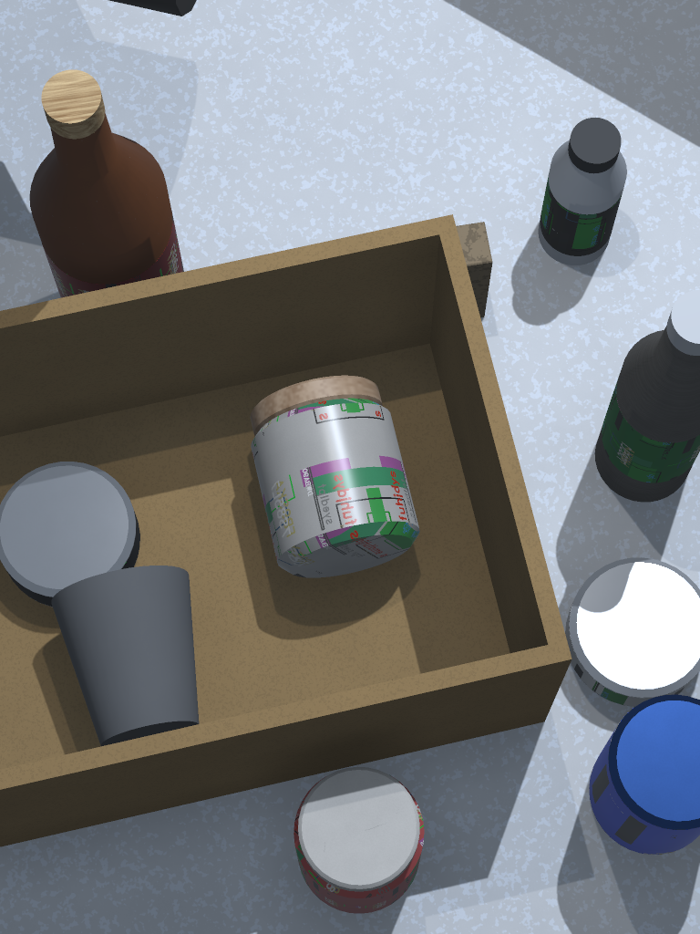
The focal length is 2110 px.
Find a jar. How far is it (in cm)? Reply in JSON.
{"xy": [332, 477], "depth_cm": 121.6}
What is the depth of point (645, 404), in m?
1.166
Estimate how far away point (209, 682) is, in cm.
126.7
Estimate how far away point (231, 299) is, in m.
1.194
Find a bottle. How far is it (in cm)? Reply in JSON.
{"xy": [582, 193], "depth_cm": 126.0}
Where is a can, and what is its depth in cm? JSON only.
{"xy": [66, 528], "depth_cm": 126.1}
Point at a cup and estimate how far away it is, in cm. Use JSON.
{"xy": [132, 649], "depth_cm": 119.6}
